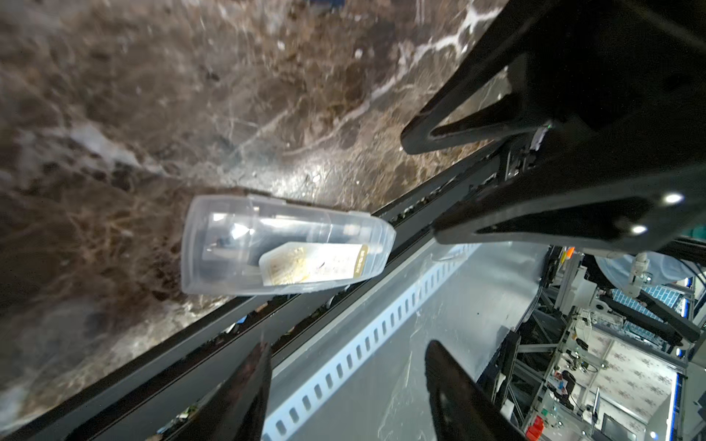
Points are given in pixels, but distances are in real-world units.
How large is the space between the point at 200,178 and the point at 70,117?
0.132ft

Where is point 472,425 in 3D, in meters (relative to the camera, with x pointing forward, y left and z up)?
(0.064, -0.032, -0.051)

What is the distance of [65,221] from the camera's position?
8.5 cm

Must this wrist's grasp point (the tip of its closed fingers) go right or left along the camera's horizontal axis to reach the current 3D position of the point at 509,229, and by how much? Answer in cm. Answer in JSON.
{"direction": "right", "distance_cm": 6.7}

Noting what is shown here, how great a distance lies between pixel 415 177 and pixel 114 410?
0.714 ft

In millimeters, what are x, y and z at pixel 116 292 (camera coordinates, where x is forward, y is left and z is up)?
(99, 92, -29)

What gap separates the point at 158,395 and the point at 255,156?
117 millimetres

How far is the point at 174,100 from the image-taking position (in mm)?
95

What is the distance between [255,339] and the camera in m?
0.145

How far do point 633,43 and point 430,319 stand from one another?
280 millimetres

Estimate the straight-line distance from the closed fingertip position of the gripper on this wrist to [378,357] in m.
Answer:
0.172

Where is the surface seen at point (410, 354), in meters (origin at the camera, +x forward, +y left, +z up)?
(0.292, -0.075, -0.154)

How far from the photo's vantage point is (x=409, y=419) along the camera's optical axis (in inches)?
13.76

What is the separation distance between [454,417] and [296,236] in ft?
0.300

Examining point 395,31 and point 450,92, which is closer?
point 450,92

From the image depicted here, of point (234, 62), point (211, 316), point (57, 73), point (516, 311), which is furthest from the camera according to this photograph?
point (516, 311)

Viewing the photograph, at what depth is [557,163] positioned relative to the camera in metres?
0.077

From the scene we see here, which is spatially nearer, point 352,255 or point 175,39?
point 175,39

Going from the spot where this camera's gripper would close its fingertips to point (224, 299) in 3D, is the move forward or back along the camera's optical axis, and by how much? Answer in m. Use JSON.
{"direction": "forward", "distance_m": 0.033}

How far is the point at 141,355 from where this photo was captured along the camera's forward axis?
0.111m

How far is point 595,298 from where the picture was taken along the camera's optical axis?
1078 mm

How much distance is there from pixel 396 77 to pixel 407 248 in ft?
0.437

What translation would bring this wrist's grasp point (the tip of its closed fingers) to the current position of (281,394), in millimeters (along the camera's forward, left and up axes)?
(-14, 22, -5)

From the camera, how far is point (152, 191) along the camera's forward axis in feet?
0.320

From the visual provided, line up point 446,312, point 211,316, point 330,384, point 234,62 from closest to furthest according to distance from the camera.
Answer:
point 234,62 < point 211,316 < point 330,384 < point 446,312

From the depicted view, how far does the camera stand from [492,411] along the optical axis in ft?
0.199

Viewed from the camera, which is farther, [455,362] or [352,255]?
[352,255]
